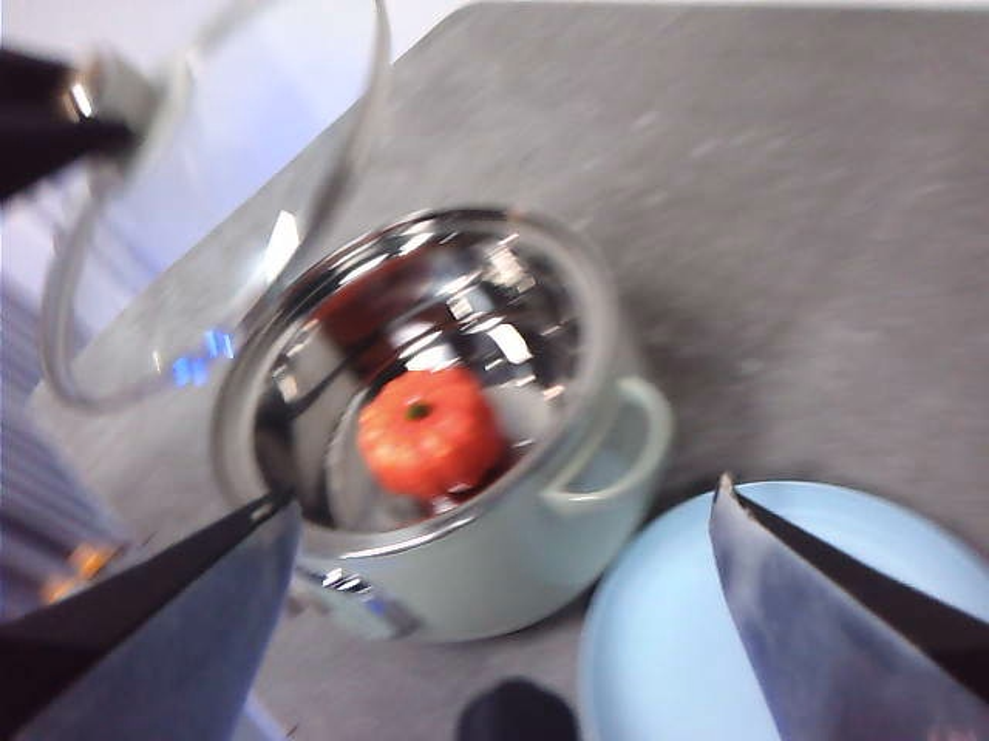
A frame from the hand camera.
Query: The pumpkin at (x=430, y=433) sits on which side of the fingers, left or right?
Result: From what I can see, left.
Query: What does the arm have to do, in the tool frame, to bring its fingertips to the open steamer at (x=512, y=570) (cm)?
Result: You'd move 0.3 centimeters right, 13.8 centimeters down and 15.9 centimeters forward.
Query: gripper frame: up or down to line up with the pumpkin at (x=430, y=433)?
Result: To aim directly at the pumpkin at (x=430, y=433), the end effector must shift, in its own frame, down.
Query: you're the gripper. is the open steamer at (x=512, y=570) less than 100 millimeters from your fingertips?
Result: nope
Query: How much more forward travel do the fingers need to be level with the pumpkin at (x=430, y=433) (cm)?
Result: 22.1 centimeters or so.
